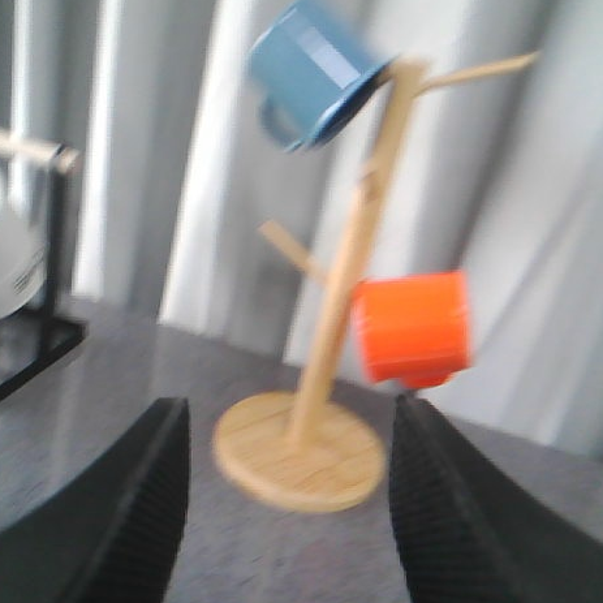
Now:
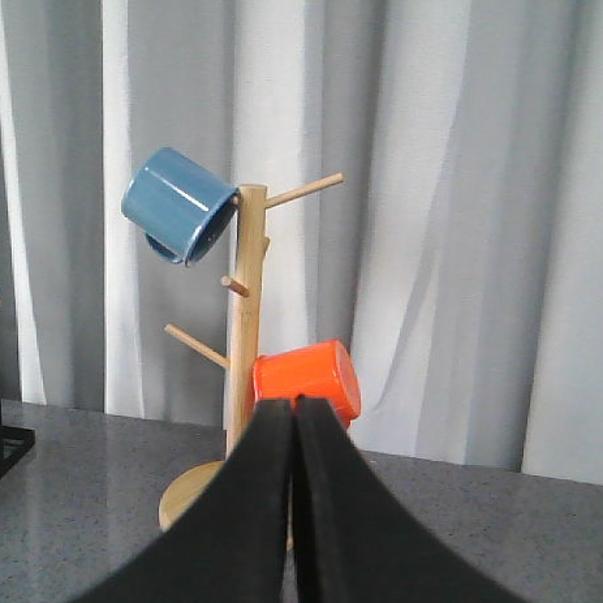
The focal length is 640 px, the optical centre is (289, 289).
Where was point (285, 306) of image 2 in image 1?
[389, 232]
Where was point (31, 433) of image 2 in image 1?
[84, 326]
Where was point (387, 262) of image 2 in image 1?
[521, 199]
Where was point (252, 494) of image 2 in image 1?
on the gripper
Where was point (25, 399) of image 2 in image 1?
[76, 292]
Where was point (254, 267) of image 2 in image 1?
[389, 165]
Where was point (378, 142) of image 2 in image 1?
[542, 52]
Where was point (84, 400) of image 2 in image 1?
[139, 304]
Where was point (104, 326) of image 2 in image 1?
[175, 225]
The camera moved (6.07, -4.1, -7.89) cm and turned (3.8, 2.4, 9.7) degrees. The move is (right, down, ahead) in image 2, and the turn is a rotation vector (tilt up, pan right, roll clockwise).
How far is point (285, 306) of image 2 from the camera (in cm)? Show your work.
Same point in image 1: (389, 232)
Lens distortion: small
Corrected for the turn = (389, 232) rotated by (-3.8, -2.4, -9.7) degrees = (354, 261)
Shift in x = 354 - 285 = 69 px
Pixels from centre = 354 - 289 = 65 px
Depth = (focal length * move right - pixels from centre * move ahead) / shift = (640 * 6.07 - 65 * (-7.89)) / 69 = (3884.8 - (-512.85)) / 69 = 4397.65 / 69 = 63.7 cm
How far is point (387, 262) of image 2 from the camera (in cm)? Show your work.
Same point in image 1: (521, 199)
Lens distortion: small
Corrected for the turn = (521, 199) rotated by (-3.8, -2.4, -9.7) degrees = (475, 208)
Shift in x = 475 - 387 = 88 px
Pixels from centre = 475 - 289 = 186 px
Depth = (focal length * move right - pixels from centre * move ahead) / shift = (640 * 6.07 - 186 * (-7.89)) / 88 = (3884.8 - (-1467.54)) / 88 = 5352.34 / 88 = 60.8 cm
